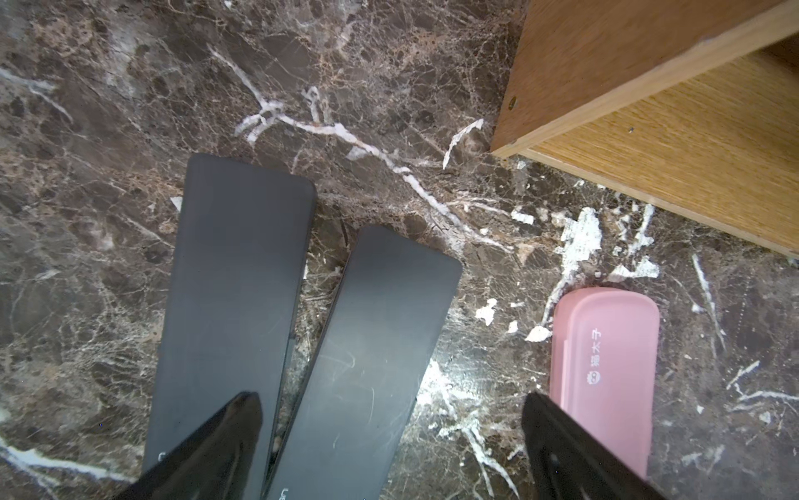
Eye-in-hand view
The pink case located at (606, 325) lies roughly 19 cm from the fingertips.
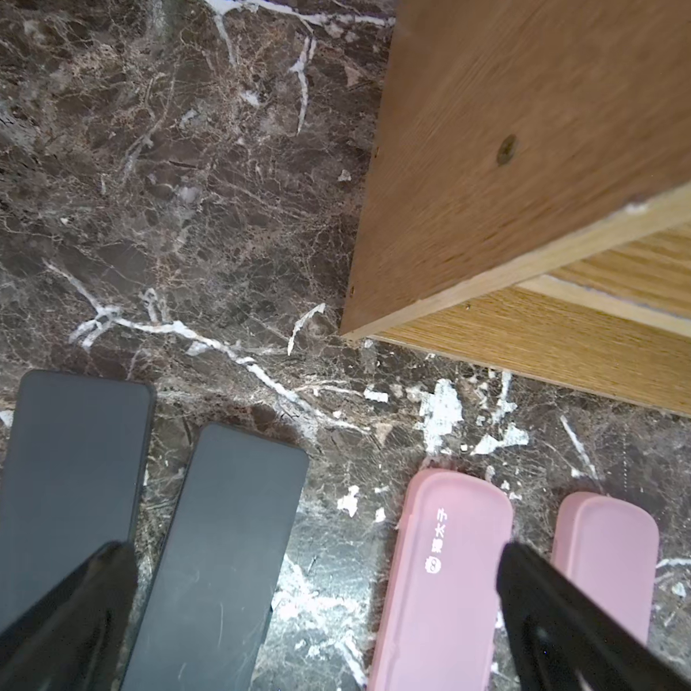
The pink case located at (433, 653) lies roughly 22 cm from the fingertips.
